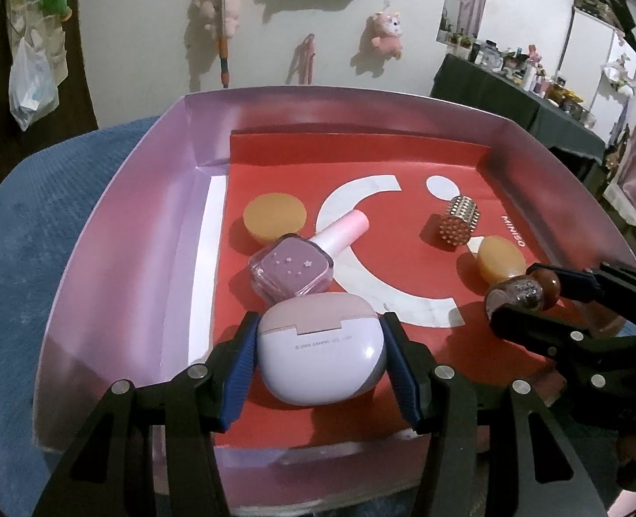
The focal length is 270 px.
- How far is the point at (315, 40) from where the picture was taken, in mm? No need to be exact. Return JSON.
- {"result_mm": 946}
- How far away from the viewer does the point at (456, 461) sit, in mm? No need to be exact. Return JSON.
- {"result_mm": 43}
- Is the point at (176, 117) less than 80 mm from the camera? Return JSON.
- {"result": false}
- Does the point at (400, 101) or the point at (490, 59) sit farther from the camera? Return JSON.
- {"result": "point at (490, 59)"}
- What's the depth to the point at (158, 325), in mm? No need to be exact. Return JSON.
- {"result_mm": 121}
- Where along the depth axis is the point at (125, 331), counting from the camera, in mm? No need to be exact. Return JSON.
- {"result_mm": 93}
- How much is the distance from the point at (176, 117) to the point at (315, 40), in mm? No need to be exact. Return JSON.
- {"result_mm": 1192}
